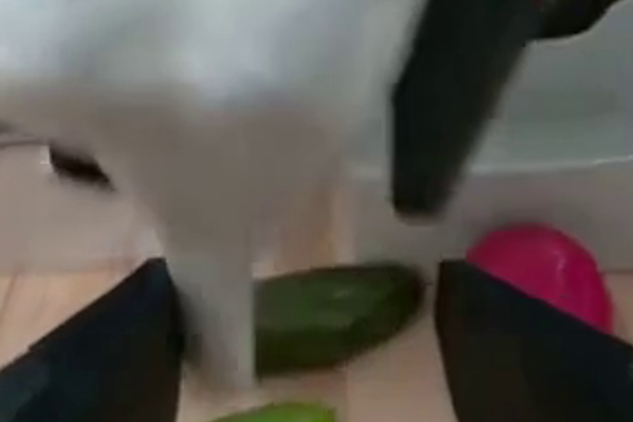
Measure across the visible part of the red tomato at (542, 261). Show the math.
True span ≈ 5.2 cm
Endpoints: (491, 236), (609, 295)
Span in the image = √((609 − 491)² + (295 − 236)²) = 132 px
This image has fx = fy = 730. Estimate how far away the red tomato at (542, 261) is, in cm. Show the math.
Depth = focal length × true span / span in the image = 730 × 5.2 / 132 = 28.8 cm
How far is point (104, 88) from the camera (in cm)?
6.8
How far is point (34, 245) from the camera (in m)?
0.429
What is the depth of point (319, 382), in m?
0.337
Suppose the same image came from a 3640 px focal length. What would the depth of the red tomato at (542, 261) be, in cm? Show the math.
Depth = focal length × true span / span in the image = 3640 × 5.2 / 132 = 143.4 cm
